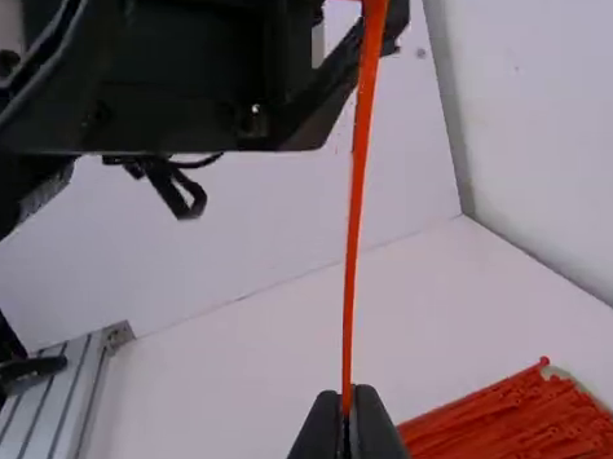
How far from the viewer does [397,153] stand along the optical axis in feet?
2.843

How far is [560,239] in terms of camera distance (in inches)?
27.54

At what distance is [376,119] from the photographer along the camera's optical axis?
0.838 m

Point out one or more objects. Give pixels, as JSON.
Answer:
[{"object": "orange cable tie", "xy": [357, 210]}]

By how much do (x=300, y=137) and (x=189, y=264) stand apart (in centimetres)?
71.7

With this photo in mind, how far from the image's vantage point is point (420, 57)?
0.820 meters

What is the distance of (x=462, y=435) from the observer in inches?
19.23

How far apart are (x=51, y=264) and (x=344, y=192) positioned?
0.475 meters

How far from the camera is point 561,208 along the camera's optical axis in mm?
673

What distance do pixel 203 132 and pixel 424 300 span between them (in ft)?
2.006

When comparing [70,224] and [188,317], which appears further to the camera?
[188,317]

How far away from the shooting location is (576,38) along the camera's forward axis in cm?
54.7

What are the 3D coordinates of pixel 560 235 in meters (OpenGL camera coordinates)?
(0.362, -0.009, -0.697)

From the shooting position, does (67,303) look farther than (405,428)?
Yes

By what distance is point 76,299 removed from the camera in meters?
0.828

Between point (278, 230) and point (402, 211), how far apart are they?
225mm

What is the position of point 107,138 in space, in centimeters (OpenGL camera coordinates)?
(-5.6, 2.6, -14.8)

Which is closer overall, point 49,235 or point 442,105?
point 49,235
